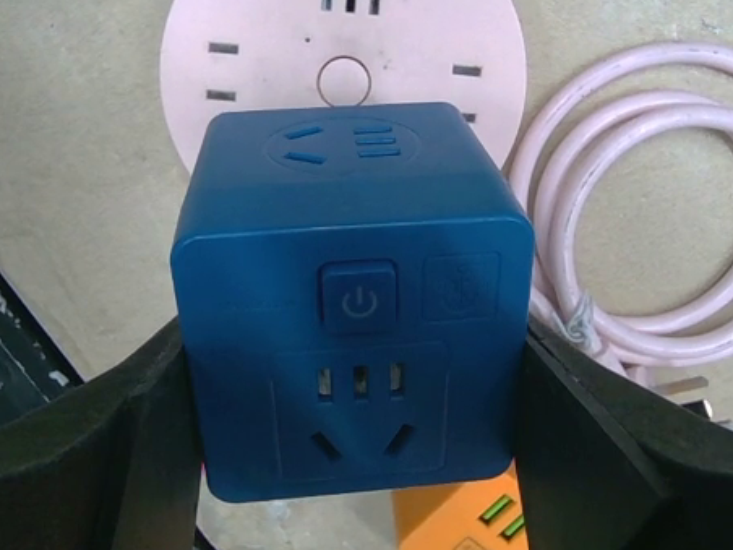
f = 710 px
Q: In the photo, compared with the round pink power strip, is the plug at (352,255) down or up? Format: JSON
A: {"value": "down"}
Q: Seen from the camera, does the plug have to move closer or farther to get over to the round pink power strip? Format: JSON
A: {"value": "farther"}
Q: Is the plug narrower than 100 millimeters or not? Format: JSON
A: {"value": true}
